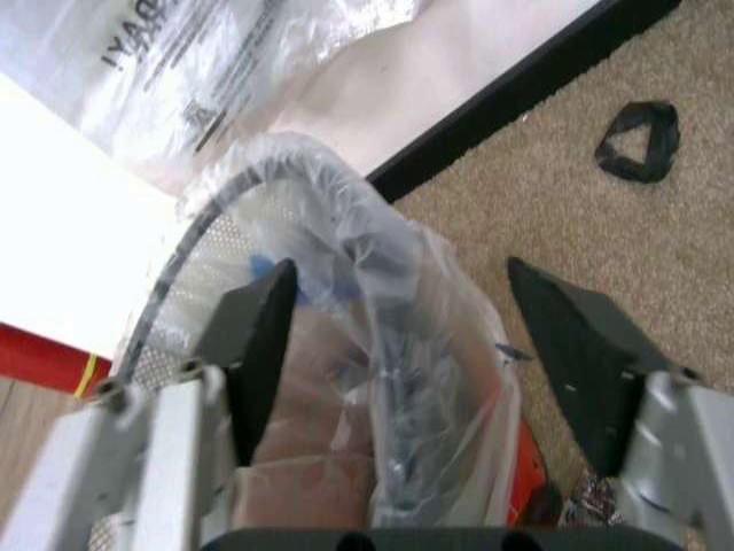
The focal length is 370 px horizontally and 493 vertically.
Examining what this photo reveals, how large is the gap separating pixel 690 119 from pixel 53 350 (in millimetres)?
1079

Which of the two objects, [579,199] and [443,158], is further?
[443,158]

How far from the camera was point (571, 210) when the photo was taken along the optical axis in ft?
1.17

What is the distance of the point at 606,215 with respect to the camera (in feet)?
1.10

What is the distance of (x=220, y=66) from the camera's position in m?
0.31

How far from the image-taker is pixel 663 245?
302mm

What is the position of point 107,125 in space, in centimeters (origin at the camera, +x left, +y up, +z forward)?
(20.8, 9.4, 30.0)

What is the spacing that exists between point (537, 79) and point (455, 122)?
0.09 meters

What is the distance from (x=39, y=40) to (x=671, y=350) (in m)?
0.49

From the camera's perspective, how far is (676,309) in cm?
28.5

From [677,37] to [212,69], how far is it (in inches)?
16.17

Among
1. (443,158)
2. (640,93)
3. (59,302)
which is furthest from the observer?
(59,302)

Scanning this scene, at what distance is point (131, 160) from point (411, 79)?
0.27m

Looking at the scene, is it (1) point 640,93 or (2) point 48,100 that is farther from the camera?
(1) point 640,93

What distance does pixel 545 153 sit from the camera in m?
0.39

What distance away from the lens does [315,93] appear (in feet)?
1.28

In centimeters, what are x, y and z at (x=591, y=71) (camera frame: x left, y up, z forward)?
(-23.1, 15.8, 37.4)

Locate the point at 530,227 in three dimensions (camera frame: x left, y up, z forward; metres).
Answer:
(-0.169, 0.039, 0.376)

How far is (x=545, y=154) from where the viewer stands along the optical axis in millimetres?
385

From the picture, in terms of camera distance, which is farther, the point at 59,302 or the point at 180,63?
the point at 59,302

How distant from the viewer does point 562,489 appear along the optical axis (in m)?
0.29

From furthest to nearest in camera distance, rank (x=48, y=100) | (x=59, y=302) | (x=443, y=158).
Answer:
(x=59, y=302) → (x=443, y=158) → (x=48, y=100)

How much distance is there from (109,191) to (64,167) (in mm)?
49
